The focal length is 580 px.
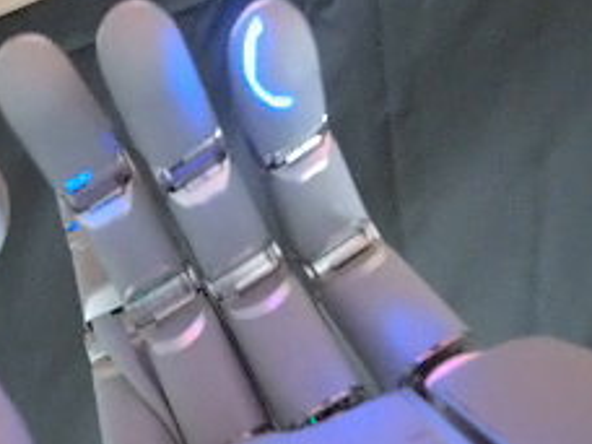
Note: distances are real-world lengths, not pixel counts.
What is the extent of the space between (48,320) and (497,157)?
0.418 metres

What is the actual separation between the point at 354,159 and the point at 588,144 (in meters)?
0.167

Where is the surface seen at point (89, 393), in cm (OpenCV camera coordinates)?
(-20.5, 15.7, 53.3)

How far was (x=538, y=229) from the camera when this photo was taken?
510 millimetres

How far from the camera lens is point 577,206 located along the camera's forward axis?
50.8 centimetres

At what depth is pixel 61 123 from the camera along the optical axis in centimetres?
10.9

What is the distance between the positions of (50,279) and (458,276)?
0.368 meters

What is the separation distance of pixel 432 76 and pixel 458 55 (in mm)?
22

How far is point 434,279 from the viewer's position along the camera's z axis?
0.514 meters

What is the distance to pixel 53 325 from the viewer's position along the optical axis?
533 mm

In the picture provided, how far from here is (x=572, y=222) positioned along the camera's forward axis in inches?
20.05

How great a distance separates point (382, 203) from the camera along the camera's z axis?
51.4 centimetres

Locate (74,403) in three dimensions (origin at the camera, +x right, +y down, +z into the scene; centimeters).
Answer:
(-22.3, 16.8, 53.5)

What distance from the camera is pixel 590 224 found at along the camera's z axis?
1.668ft

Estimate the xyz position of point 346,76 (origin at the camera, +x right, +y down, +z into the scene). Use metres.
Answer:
(0.034, -0.106, 0.512)

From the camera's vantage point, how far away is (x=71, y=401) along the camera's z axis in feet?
1.755

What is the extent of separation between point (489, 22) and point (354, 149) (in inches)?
4.97
